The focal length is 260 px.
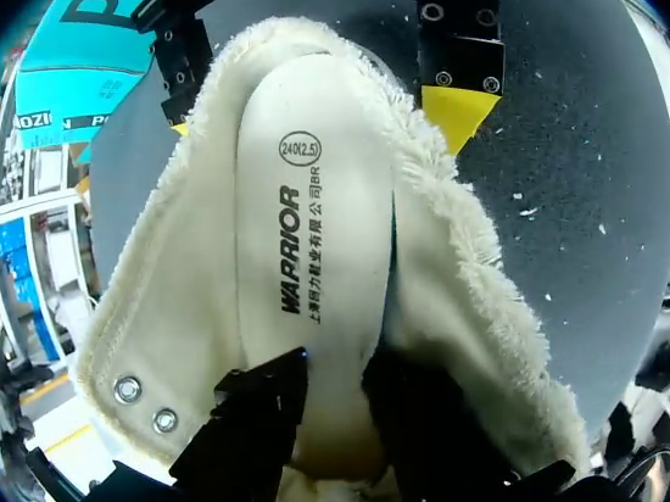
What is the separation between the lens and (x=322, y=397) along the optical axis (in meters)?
0.109

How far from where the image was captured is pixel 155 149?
0.525ft

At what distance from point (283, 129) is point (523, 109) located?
9.1 centimetres

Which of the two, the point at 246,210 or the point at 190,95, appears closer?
the point at 190,95

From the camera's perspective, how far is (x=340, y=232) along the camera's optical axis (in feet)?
0.291

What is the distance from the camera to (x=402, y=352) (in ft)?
0.292

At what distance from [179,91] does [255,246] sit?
0.247 feet

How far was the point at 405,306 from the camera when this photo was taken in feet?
0.277

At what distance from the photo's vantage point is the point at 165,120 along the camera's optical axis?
14.9 centimetres

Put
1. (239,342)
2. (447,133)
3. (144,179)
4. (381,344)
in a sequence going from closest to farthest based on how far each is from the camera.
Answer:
(447,133) → (381,344) → (239,342) → (144,179)

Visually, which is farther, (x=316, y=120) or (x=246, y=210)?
(x=246, y=210)

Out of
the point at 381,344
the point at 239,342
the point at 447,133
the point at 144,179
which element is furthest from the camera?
the point at 144,179

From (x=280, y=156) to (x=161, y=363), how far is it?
0.283 ft

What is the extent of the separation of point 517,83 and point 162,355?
0.539ft

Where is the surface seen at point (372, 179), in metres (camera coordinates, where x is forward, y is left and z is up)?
(0.078, -0.012, 0.022)

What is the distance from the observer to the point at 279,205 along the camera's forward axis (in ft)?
0.315

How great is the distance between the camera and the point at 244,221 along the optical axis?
4.13 inches

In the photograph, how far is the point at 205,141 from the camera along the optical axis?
7.4 cm

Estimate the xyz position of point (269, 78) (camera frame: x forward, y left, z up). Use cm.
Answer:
(7.6, 2.4, 6.3)

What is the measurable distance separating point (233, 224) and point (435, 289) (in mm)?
85

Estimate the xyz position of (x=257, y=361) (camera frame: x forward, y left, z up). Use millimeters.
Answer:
(117, 39, -55)

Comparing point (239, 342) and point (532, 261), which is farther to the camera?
point (239, 342)

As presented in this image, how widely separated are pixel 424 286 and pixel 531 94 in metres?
0.087
